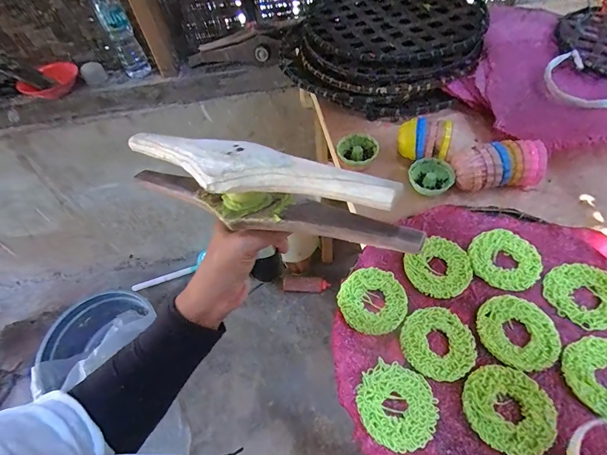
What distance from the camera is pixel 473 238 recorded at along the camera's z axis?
1.451 feet

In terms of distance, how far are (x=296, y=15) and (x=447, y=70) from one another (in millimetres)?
513

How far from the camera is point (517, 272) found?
413 mm

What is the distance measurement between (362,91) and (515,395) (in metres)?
0.48

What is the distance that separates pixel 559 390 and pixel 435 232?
0.693 ft

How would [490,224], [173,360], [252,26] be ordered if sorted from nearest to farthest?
1. [173,360]
2. [490,224]
3. [252,26]

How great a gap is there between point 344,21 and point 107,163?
806mm

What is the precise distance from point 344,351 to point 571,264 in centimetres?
29.1

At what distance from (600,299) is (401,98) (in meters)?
0.39

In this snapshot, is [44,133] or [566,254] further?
[44,133]

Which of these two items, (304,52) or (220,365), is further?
(220,365)

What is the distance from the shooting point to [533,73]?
0.61 metres

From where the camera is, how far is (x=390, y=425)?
13.12 inches

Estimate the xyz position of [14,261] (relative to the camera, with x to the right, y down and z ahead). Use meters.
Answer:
(-1.207, 0.142, 1.433)

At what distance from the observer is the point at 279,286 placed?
4.673 feet

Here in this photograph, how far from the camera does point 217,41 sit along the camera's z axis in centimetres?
88.1

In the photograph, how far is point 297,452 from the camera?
3.678ft

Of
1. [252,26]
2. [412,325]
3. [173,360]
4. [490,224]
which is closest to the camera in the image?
[173,360]

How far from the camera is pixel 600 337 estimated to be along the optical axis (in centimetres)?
36.4

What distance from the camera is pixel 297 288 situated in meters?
1.41

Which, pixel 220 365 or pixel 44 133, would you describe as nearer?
pixel 44 133

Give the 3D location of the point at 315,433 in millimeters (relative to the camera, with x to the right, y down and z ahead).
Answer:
(39, 686, 1145)

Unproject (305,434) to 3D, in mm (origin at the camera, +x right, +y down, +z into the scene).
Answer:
(7, 690, 1146)
